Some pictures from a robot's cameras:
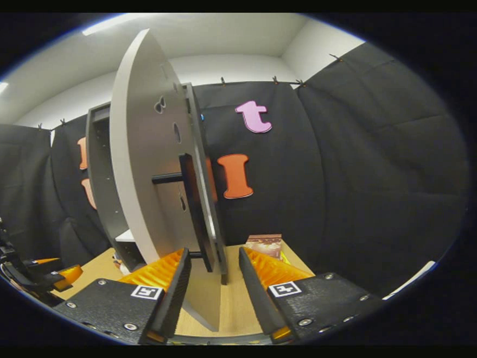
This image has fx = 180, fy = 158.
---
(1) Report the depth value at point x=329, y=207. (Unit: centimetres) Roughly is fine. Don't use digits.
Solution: one hundred six centimetres
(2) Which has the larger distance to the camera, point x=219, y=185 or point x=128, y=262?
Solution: point x=219, y=185
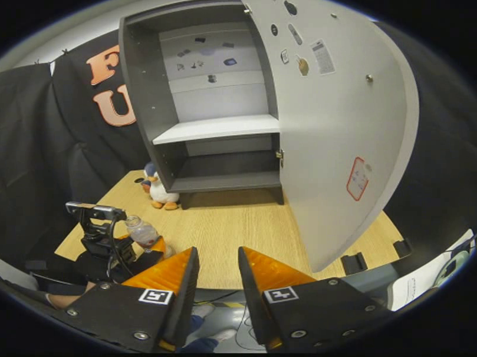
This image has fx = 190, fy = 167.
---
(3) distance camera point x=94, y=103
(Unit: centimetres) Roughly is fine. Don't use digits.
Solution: eighty-one centimetres
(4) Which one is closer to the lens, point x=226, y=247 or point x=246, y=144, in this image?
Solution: point x=226, y=247
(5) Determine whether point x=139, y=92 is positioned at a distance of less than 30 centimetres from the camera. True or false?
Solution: false
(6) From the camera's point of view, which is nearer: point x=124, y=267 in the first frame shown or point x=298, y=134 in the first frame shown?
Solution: point x=124, y=267 in the first frame shown
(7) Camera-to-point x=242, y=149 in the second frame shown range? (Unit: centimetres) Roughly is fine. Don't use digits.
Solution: ninety-five centimetres
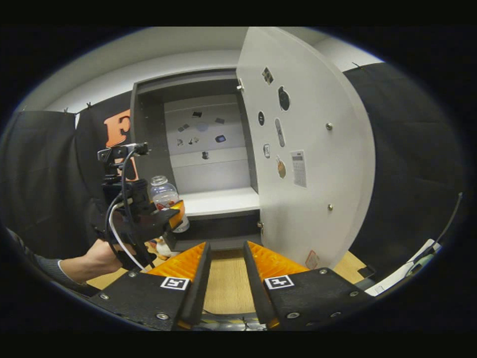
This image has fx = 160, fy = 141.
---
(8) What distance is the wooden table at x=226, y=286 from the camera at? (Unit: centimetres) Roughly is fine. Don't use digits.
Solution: fifty centimetres
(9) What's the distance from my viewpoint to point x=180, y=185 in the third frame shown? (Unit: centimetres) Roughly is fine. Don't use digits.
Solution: eighty-seven centimetres
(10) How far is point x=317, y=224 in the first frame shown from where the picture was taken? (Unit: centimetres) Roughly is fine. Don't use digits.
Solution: one hundred eleven centimetres
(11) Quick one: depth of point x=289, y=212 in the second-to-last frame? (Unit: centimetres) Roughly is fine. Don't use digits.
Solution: sixty-five centimetres
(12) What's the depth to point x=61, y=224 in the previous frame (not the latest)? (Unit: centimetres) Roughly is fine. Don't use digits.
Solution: eighty-seven centimetres
